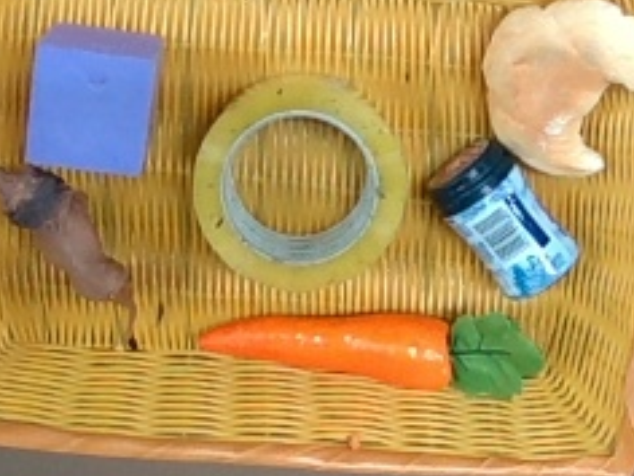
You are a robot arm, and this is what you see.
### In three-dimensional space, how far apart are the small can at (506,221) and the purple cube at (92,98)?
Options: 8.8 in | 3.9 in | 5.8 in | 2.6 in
8.8 in

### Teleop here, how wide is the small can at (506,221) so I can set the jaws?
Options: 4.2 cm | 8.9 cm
4.2 cm

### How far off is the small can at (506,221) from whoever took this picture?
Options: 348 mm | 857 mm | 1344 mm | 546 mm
546 mm

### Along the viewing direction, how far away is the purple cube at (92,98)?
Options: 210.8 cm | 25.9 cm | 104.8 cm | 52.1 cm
52.1 cm

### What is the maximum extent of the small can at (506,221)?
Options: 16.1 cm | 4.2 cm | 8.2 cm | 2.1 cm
8.2 cm

